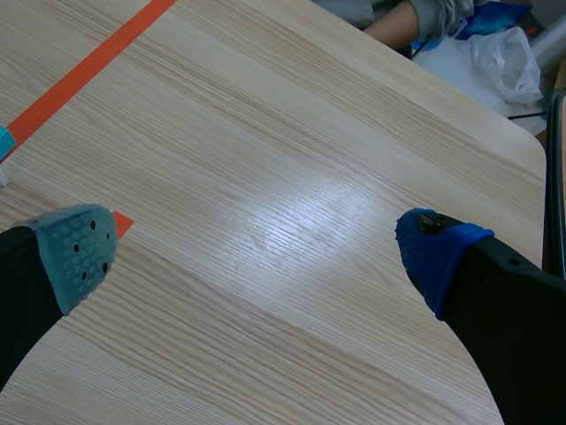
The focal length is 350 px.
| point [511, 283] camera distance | 7.1 cm |
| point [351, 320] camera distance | 32.0 cm |
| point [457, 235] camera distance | 8.8 cm |
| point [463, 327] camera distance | 8.7 cm |
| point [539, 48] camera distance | 168.2 cm |
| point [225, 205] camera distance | 32.5 cm |
